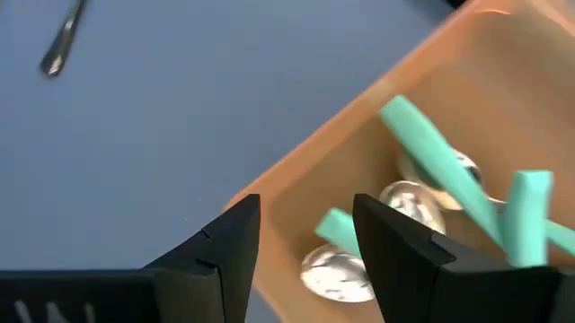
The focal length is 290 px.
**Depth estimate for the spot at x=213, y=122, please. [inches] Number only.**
8.4

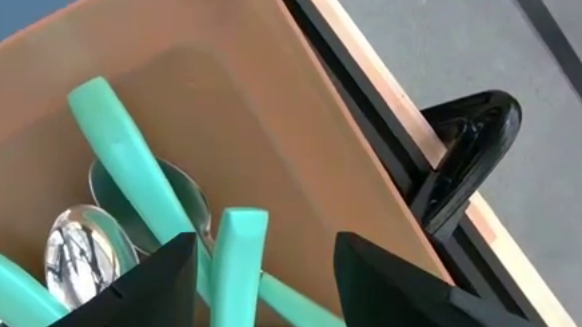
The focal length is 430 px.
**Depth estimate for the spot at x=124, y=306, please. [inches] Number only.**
2.5

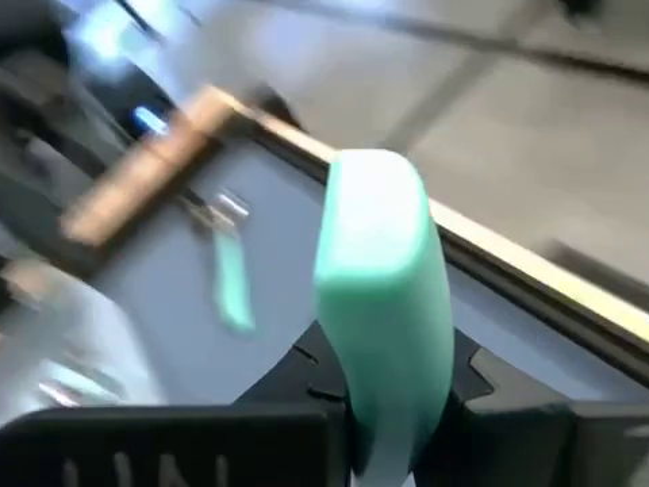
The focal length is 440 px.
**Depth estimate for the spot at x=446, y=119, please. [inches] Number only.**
67.4

